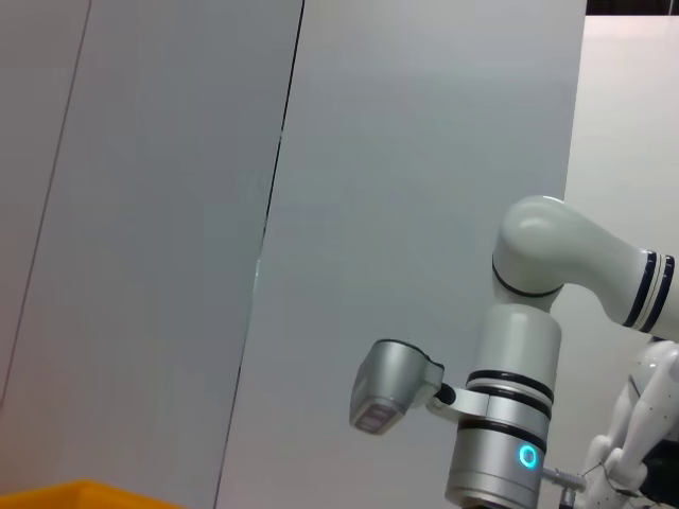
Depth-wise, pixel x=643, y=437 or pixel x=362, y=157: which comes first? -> Pixel x=362, y=157.
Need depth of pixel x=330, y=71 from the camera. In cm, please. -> 92.4 cm.
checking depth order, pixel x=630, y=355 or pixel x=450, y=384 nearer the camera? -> Pixel x=450, y=384.
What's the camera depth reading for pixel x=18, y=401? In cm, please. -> 53.8 cm.
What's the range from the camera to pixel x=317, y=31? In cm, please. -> 94.0 cm.
